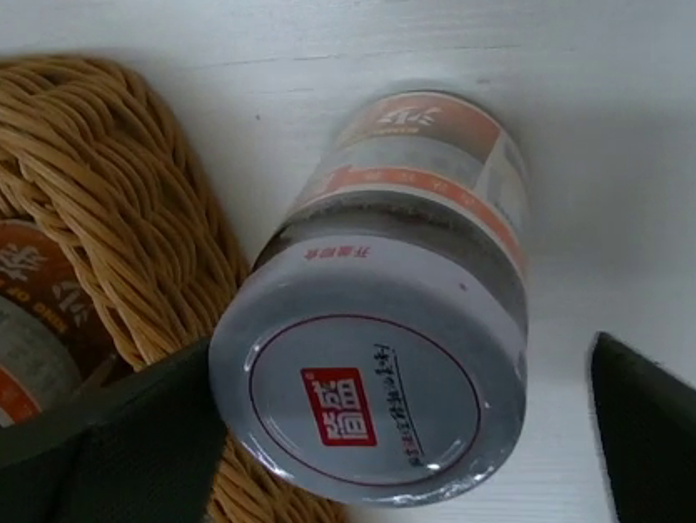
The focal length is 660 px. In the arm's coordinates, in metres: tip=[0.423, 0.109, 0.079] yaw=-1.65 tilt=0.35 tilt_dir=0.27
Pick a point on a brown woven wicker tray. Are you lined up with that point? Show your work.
Brown woven wicker tray: at (64, 142)
Spot straight below the gripper: (413, 343)
Gap right in the picture ≈ -0.081 m
Gap up in the picture ≈ 0.039 m
Picture right, in the arm's axes = (cos(yaw), sin(yaw)) = (cos(-1.65), sin(-1.65)) = (-0.079, -0.997)
Picture up, in the arm's axes = (-sin(yaw), cos(yaw)) = (0.997, -0.079)
Move = gap right · picture right + gap up · picture up = -0.081 · (-0.079, -0.997) + 0.039 · (0.997, -0.079) = (0.045, 0.078) m
Target = tip + move = (0.423, 0.109) + (0.045, 0.078) = (0.468, 0.187) m
Distance to move = √(0.045² + 0.078²) = 0.090 m
Lined up (within 0.02 m)? 0.090 ≥ 0.02, so no
